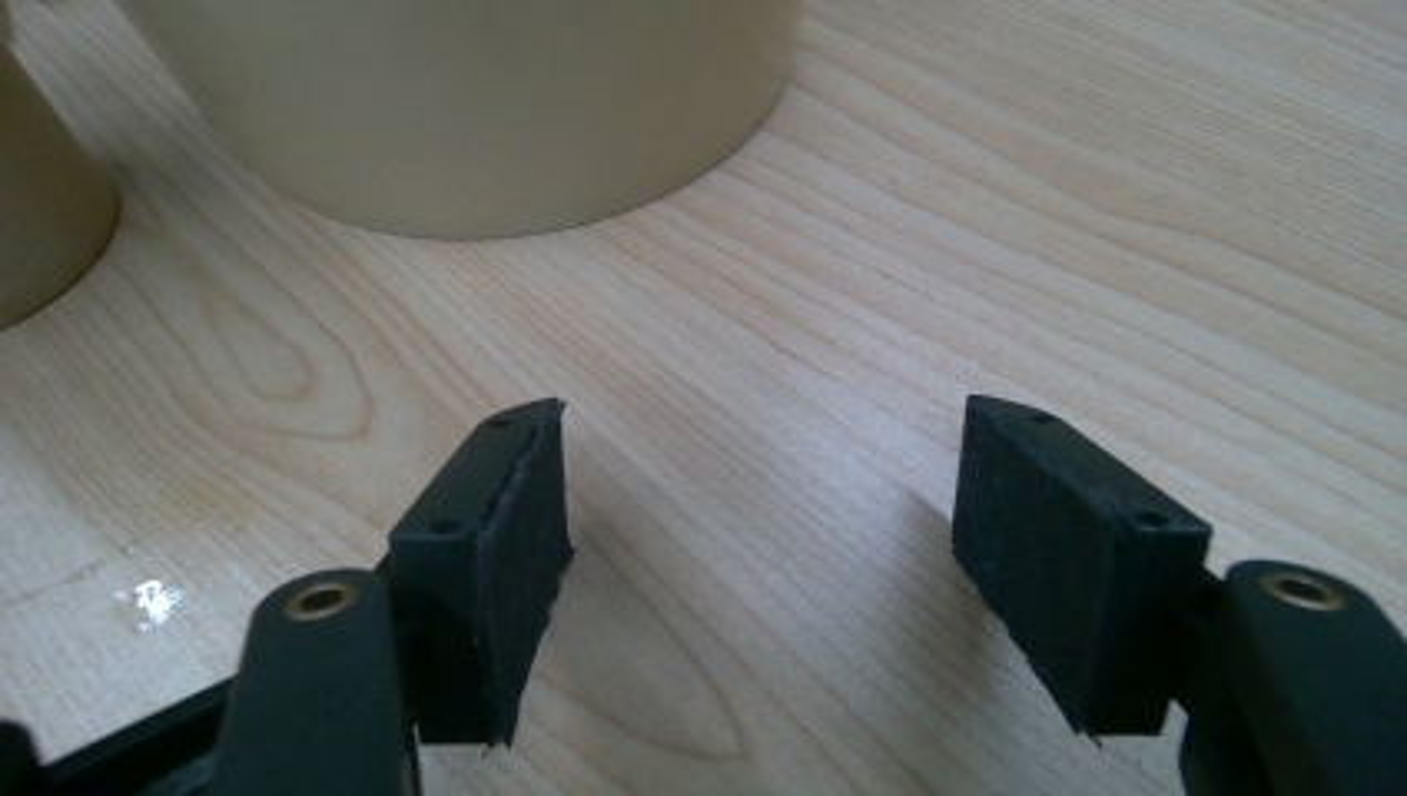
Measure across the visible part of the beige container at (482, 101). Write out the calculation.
Actual size ≈ 10.6 cm
Opposite edges: (210, 121), (764, 121)
Size in the image = 764 - 210 = 554 px
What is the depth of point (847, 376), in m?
0.122
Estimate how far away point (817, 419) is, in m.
0.118
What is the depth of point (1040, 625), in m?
0.073
